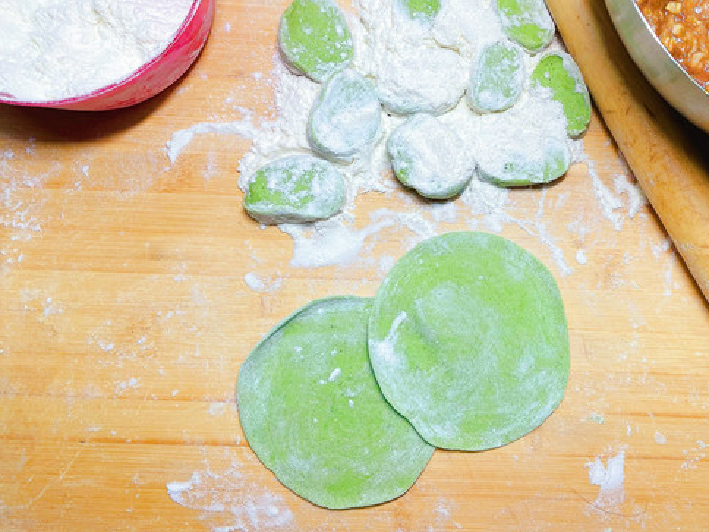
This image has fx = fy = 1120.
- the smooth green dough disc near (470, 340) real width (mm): 81
